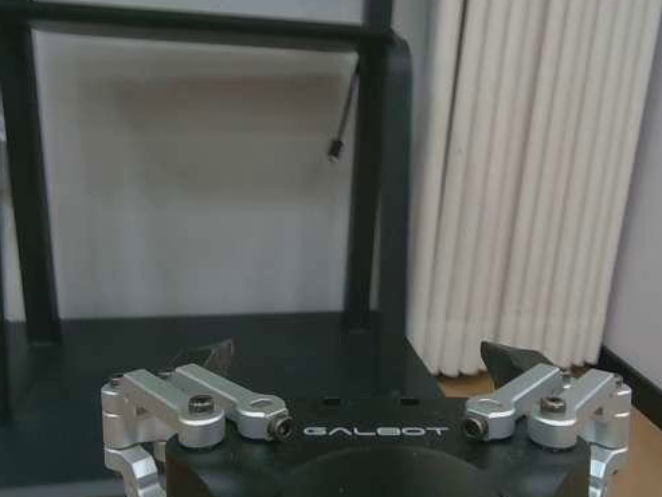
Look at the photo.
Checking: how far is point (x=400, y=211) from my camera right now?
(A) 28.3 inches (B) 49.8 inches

A

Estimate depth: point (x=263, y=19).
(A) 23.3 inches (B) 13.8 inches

A

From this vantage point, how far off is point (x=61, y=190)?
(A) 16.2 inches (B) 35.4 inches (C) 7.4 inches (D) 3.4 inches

B

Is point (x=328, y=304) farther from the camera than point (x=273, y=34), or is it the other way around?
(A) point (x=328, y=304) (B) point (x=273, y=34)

A

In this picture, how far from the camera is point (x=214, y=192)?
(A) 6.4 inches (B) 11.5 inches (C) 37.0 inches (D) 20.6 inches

C

